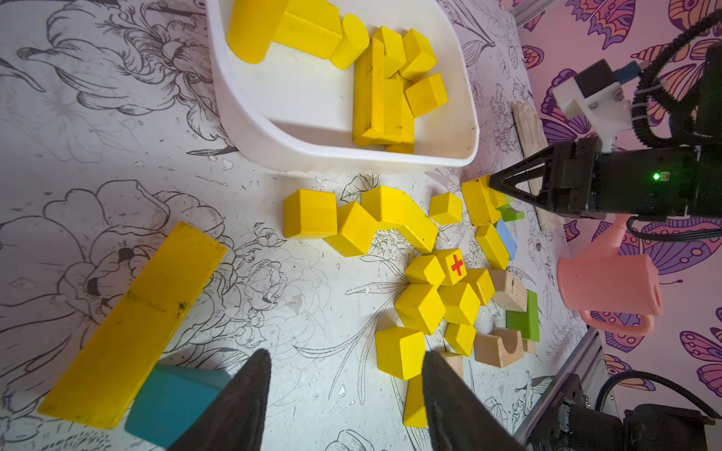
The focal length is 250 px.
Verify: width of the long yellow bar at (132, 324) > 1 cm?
yes
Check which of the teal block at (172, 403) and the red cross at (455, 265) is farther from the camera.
the red cross
